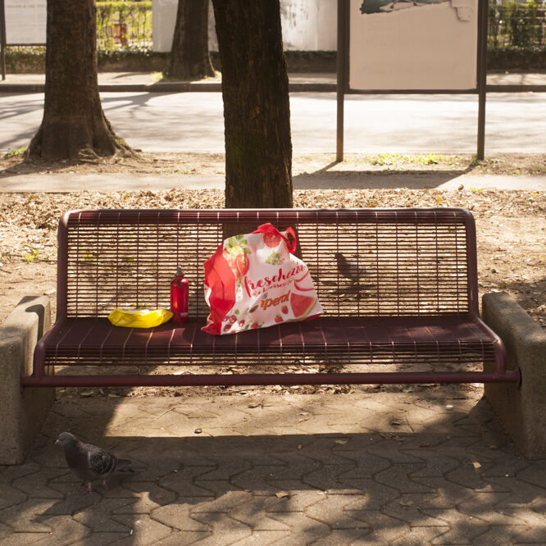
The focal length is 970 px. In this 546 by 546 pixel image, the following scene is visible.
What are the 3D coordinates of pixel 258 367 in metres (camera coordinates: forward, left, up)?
(5.53, 0.08, -0.54)

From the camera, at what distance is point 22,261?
305 inches

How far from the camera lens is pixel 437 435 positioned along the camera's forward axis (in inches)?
179

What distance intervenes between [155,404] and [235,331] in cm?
79

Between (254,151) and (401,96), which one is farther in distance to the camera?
(401,96)

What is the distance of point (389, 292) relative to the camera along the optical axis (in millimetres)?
5156

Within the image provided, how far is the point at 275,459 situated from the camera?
14.1 ft

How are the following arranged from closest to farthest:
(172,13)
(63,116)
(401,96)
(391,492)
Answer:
(391,492), (63,116), (401,96), (172,13)

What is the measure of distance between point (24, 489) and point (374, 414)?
5.80ft

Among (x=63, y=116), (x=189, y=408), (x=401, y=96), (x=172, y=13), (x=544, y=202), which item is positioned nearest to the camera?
(x=189, y=408)

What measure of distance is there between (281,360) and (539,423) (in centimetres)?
116

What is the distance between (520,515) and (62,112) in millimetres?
9339

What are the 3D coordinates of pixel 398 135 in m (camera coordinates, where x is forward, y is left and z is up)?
(15.30, -1.99, 2.17)

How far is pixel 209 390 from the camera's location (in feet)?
17.2

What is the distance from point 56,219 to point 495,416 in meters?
5.54

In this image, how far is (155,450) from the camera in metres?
4.39

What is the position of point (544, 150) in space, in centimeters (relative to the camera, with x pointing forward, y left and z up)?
(1343, -378, 170)

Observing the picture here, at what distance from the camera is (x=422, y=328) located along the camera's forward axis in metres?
4.67

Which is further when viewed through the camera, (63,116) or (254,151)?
(63,116)

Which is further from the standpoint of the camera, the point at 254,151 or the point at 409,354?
the point at 254,151

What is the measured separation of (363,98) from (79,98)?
1113 centimetres

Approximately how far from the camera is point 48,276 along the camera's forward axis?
7320 mm

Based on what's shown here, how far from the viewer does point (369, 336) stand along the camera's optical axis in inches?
177
